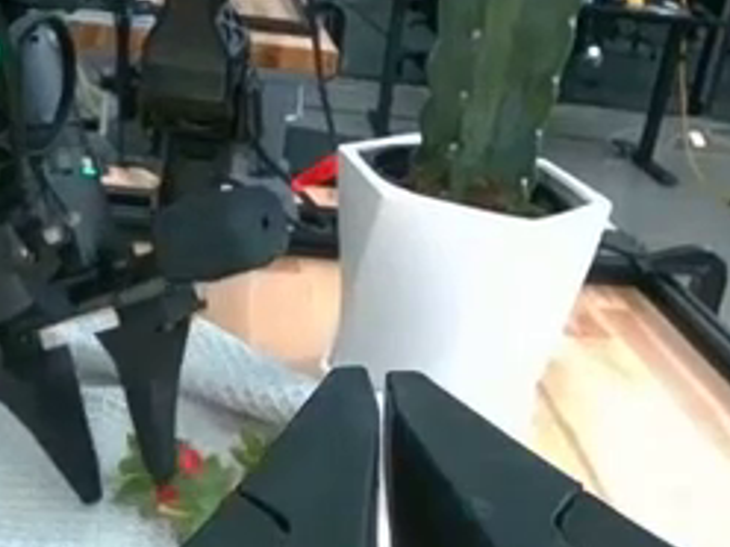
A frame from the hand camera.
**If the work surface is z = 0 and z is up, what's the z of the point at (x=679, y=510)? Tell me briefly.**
Its height is 0.0 cm.

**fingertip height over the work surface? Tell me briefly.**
The drop is 22.0 cm.

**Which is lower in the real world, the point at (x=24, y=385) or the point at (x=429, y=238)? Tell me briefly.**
The point at (x=24, y=385) is lower.

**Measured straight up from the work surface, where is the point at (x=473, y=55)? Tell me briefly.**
Its height is 20.1 cm.

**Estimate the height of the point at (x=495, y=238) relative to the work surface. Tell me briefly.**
Its height is 12.3 cm.

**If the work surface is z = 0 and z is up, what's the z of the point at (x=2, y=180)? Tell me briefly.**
Its height is 14.6 cm.

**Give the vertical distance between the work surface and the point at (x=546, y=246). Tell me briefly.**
Its height is 12.0 cm.

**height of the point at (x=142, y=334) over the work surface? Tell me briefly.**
It's 9.2 cm up.

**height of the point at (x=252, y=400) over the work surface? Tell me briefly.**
Its height is 2.4 cm.

